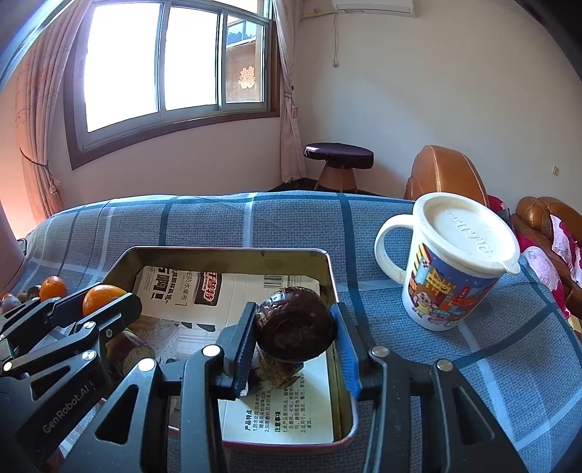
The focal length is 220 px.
Operator: In this image, which is closer: the mug @ (461, 247) or the dark brown round fruit @ (294, 322)?
Robot: The dark brown round fruit.
Operator: How wide is the dark brown round fruit @ (294, 322) where the fingers would close on it in centimetres?
Robot: Roughly 3.8 centimeters.
